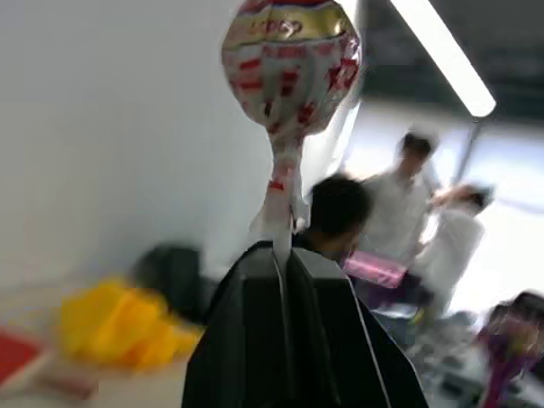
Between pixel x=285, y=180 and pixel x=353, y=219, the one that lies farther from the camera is pixel x=353, y=219.
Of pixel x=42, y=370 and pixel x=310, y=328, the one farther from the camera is pixel x=42, y=370.
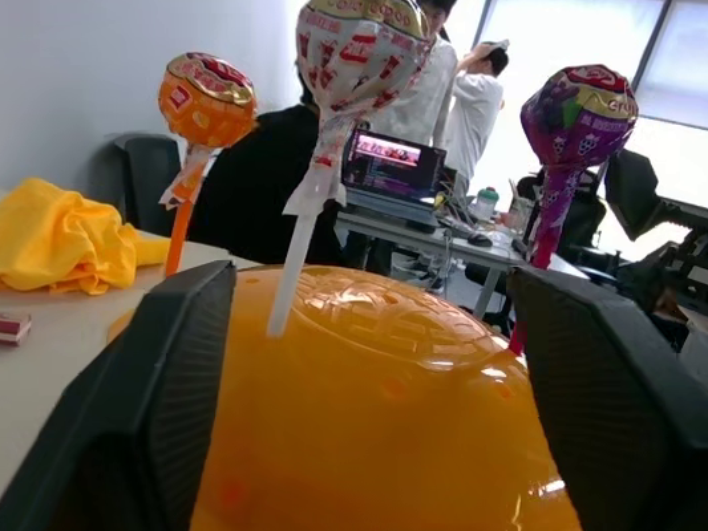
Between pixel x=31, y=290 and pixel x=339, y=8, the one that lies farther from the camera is pixel x=31, y=290.
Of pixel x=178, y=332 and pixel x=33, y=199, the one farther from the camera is pixel x=33, y=199.
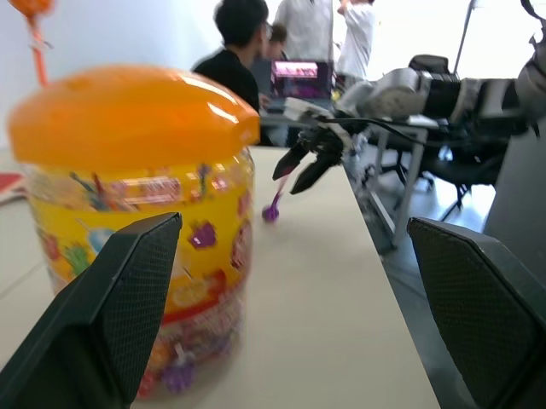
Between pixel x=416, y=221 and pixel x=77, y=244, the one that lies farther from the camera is pixel x=77, y=244.
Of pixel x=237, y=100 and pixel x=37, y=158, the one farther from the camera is pixel x=237, y=100.
